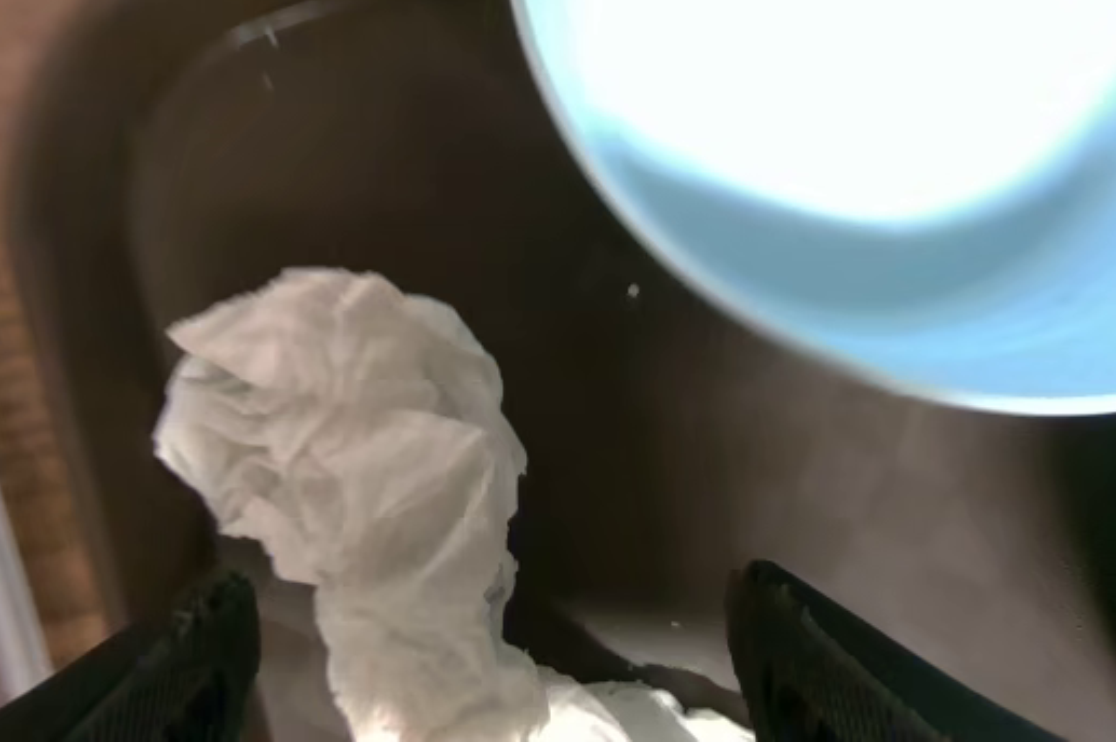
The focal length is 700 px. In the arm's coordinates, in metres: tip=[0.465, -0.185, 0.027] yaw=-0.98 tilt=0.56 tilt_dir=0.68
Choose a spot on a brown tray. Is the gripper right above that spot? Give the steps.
Brown tray: at (245, 149)
Spot straight below the gripper: (480, 598)
Error right in the image ≈ -0.047 m
Error up in the image ≈ 0.076 m
Image right, in the arm's axes = (cos(yaw), sin(yaw)) = (cos(-0.98), sin(-0.98)) = (0.557, -0.830)
Image up, in the arm's axes = (-sin(yaw), cos(yaw)) = (0.830, 0.557)
Move = error right * image right + error up * image up = -0.047 * (0.557, -0.830) + 0.076 * (0.830, 0.557) = (0.037, 0.081) m
New position = tip + move = (0.465, -0.185) + (0.037, 0.081) = (0.502, -0.104) m
Distance to move = sqrt(0.037^2 + 0.081^2) = 0.089 m
Lined up (within 0.02 m)? 0.089 >= 0.02, so no
